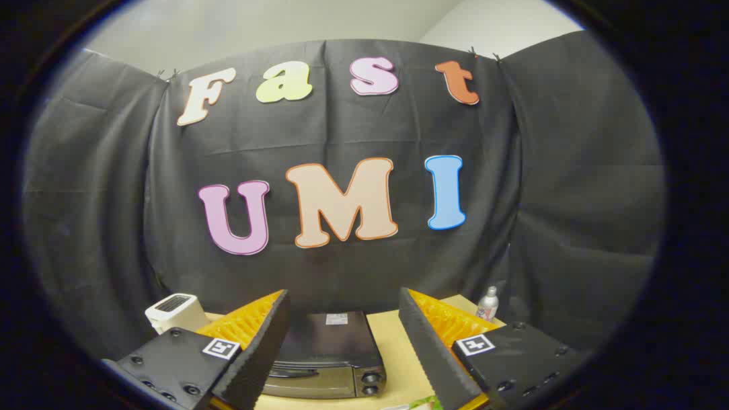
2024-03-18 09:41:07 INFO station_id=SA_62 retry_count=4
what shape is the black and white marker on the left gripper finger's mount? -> it's a square.
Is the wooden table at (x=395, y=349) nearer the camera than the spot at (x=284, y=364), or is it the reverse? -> the spot at (x=284, y=364)
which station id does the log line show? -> SA_62
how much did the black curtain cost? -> the photo can't tell me what the curtain cost.
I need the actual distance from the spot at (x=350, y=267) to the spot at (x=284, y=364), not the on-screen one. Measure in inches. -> 19.5 inches
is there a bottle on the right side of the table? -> yes, there is
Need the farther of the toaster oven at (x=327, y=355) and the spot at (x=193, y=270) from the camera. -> the spot at (x=193, y=270)
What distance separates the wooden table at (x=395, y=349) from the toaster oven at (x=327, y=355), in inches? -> 13.0 inches
